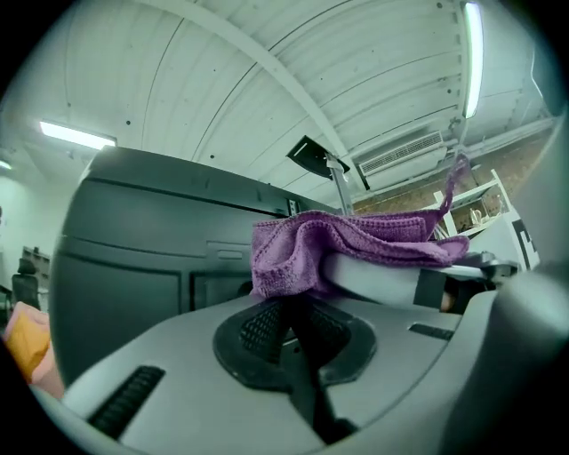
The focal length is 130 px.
* **the cloth near (x=356, y=247) distance from viewpoint:** 74 millimetres
* **spatial distance the spot at (x=396, y=195) to the spot at (x=176, y=149):** 3348 millimetres
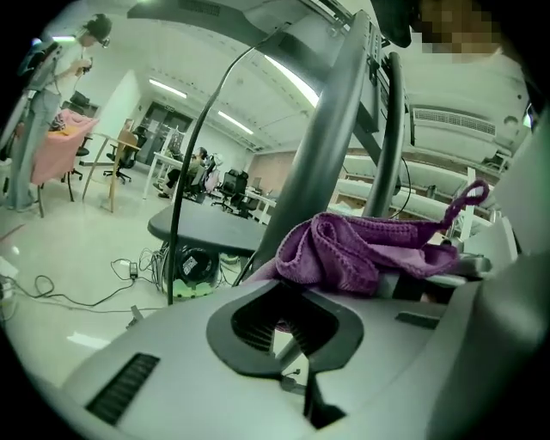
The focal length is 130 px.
* **the spot at (x=239, y=267) distance from viewpoint:** 1172 millimetres
* **spatial distance the spot at (x=382, y=156) to the spot at (x=186, y=290):** 910 millimetres
